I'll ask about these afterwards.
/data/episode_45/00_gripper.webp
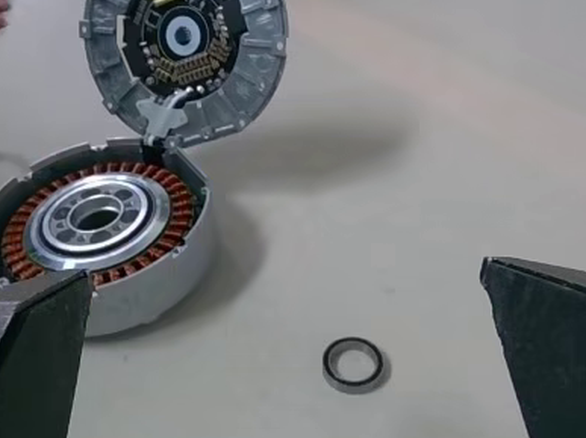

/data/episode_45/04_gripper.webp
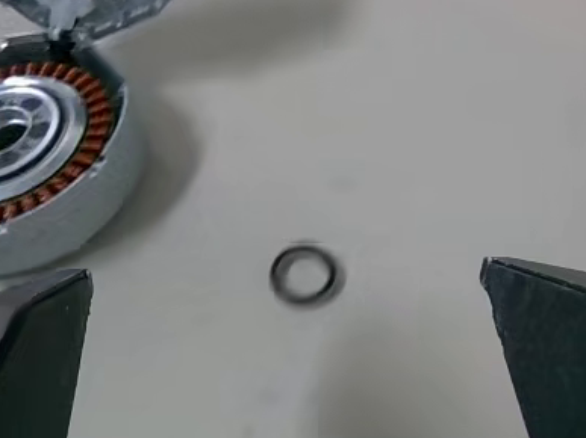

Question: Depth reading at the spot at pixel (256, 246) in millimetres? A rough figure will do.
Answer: 179mm from the camera.

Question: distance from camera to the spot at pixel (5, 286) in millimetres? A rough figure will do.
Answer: I'd say 177mm.

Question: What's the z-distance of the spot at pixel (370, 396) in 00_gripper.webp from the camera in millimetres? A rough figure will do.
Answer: The depth is 182mm.

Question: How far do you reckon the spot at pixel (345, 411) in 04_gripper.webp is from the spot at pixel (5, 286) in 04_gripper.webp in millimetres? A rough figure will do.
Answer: Around 110mm.

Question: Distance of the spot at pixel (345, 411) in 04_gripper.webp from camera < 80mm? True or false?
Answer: False.

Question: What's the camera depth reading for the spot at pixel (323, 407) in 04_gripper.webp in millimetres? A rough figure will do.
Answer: About 149mm.

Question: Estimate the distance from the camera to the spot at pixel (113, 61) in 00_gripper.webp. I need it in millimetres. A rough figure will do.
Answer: The camera is 243mm from the spot at pixel (113, 61) in 00_gripper.webp.

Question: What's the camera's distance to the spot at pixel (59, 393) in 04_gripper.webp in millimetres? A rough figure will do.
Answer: It's roughly 82mm from the lens.

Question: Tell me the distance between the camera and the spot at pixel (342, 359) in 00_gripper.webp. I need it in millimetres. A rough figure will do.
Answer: 193mm.

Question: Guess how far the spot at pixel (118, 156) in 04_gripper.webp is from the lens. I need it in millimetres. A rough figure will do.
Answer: I'd estimate 175mm.

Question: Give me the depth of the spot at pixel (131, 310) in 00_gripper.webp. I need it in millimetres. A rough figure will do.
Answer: It's 193mm away.

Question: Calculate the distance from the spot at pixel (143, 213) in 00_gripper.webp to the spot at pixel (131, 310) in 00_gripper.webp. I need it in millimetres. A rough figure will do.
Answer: Looks like 40mm.

